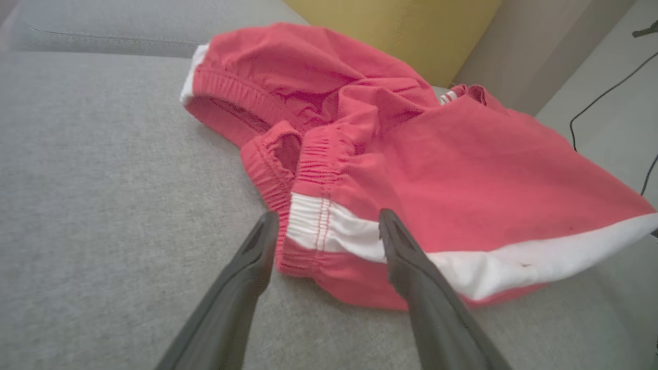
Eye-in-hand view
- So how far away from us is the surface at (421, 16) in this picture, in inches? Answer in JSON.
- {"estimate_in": 20.4}
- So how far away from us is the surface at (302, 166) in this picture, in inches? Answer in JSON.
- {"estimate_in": 4.8}
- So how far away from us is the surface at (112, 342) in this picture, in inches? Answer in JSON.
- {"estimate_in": 3.5}
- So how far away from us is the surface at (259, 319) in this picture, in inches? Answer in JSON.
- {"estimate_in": 4.3}
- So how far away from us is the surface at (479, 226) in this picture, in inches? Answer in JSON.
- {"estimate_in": 6.2}
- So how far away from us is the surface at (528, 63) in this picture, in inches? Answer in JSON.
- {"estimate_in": 23.5}
